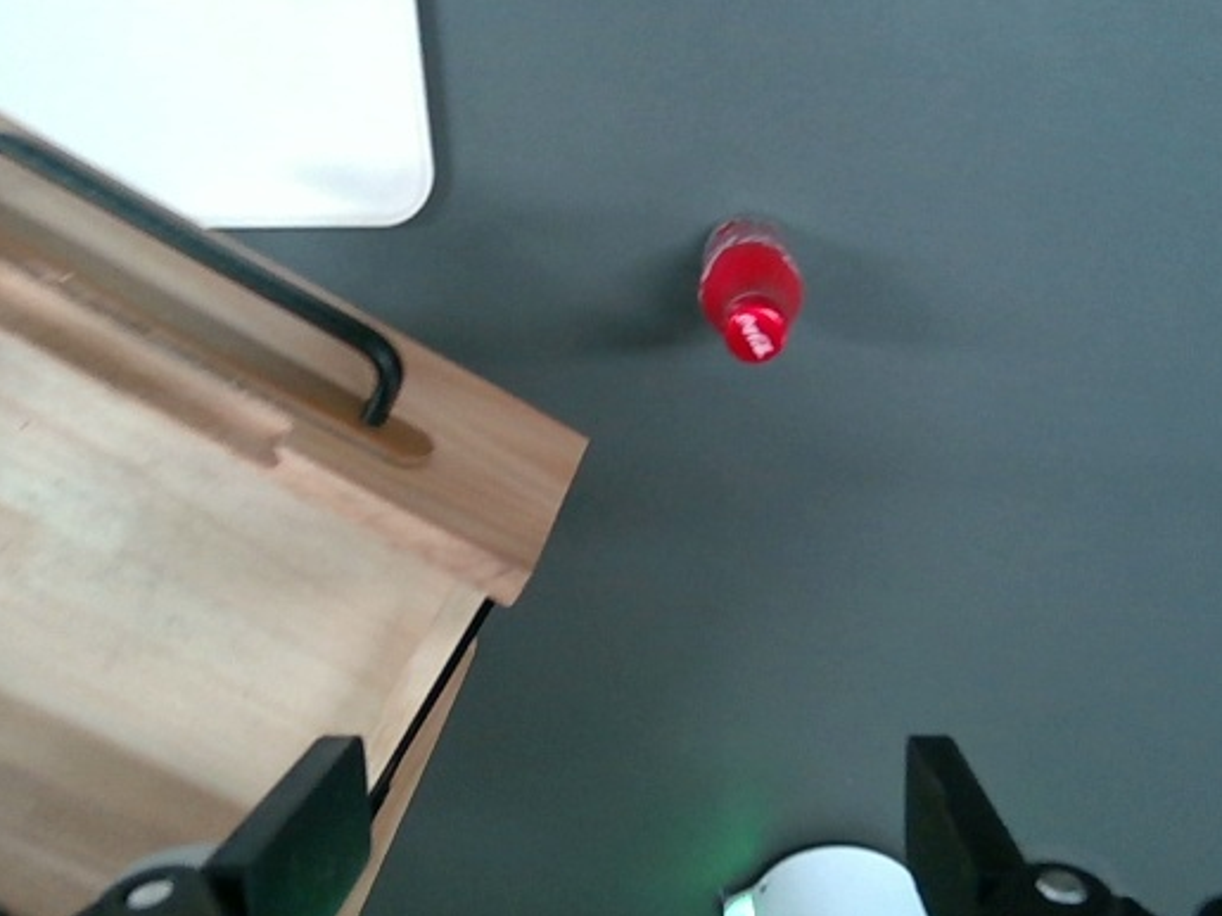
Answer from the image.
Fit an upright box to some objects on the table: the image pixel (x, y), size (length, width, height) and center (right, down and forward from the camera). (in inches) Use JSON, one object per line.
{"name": "red bottle", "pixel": [750, 283], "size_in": [1.8, 1.8, 7.5], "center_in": [2.8, -4.0, 18.9]}

